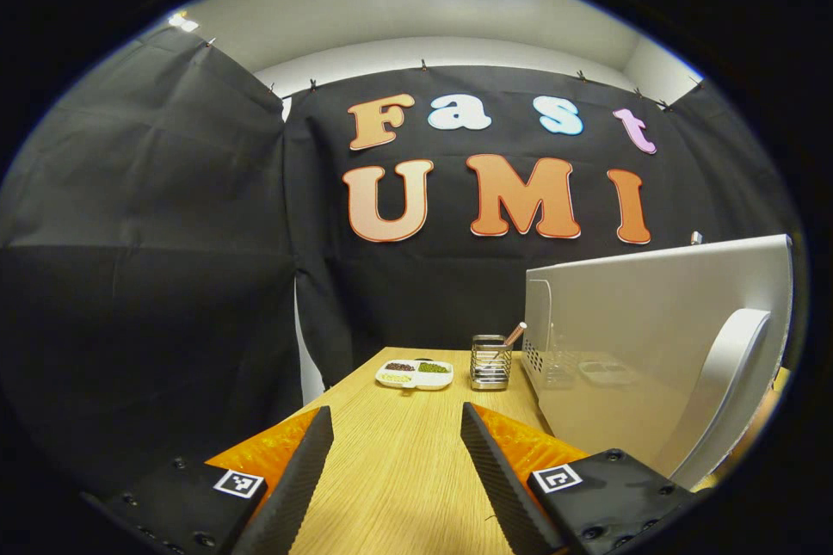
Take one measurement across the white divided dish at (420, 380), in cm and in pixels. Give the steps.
Physical size ≈ 16.8 cm
Edges: (376, 373), (453, 376)
Size in the image = √((453 - 376)² + (376 - 373)²) = 77 px
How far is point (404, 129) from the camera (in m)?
0.860
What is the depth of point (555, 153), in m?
0.714
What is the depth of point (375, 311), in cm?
97.0
